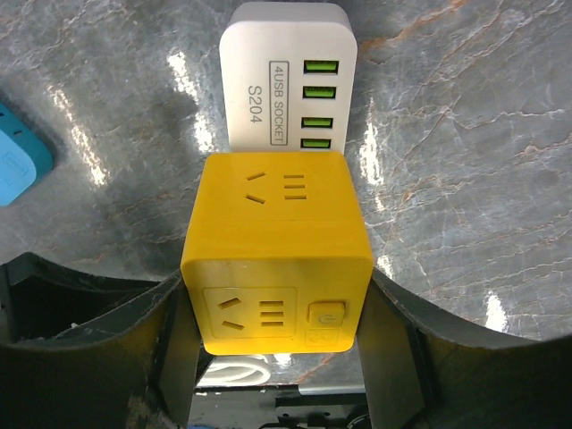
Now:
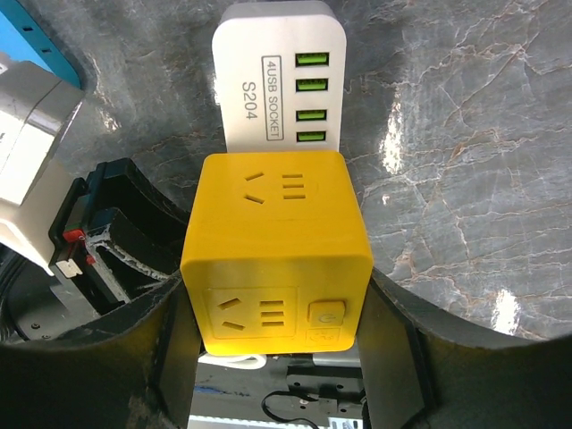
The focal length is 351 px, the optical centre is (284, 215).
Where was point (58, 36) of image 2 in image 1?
[29, 117]
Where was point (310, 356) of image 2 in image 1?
[296, 387]
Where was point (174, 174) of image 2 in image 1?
[149, 232]
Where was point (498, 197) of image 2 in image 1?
[448, 233]
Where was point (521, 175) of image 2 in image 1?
[465, 213]
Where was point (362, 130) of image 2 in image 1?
hidden
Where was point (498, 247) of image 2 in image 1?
[455, 276]
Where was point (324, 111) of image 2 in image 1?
moved
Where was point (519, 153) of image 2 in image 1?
[461, 194]
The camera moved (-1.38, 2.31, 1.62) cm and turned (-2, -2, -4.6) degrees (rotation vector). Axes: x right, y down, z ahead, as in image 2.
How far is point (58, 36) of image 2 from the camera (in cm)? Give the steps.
In image 1: (29, 117)
Lens distortion: small
Corrected for the turn = (29, 117) rotated by (2, 2, 4.6) degrees = (53, 87)
Parallax in y = 87 − 36 = 51 px
Pixels from centre = 87 − 215 = -128 px
Depth = (focal length × move down − pixels from centre × move ahead) / parallax = (351 × 2.31 − (-128) × 1.62) / 51 = (810.81 − (-207.36)) / 51 = 1018.17 / 51 = 20.0 cm
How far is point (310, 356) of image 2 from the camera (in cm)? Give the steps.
In image 1: (296, 387)
Lens distortion: small
Corrected for the turn = (296, 387) rotated by (2, 2, 4.6) degrees = (295, 373)
Parallax in y = 373 − 356 = 17 px
Pixels from centre = 373 − 215 = 158 px
Depth = (focal length × move down − pixels from centre × move ahead) / parallax = (351 × 2.31 − 158 × 1.62) / 17 = (810.81 − 255.96) / 17 = 554.85 / 17 = 32.6 cm
